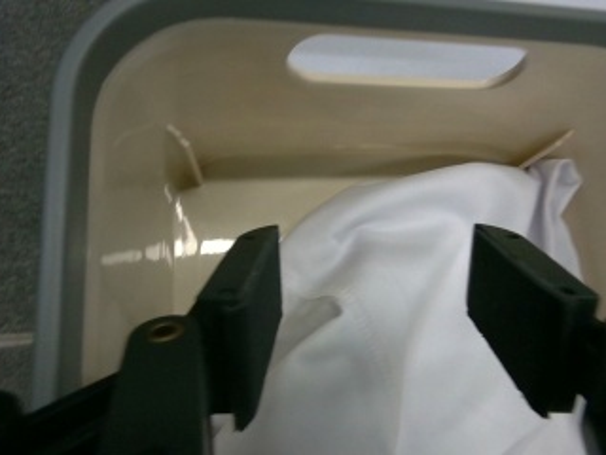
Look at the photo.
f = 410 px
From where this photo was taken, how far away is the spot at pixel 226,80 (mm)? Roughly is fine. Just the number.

134

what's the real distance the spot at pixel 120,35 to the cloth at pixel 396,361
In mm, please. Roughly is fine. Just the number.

137

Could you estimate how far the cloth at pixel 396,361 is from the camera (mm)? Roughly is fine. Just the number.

155

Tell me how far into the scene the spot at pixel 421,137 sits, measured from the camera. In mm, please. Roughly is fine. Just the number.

175

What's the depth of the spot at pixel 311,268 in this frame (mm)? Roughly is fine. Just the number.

161

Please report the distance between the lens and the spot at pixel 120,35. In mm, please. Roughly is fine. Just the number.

105

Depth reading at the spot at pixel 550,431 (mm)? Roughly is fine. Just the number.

164

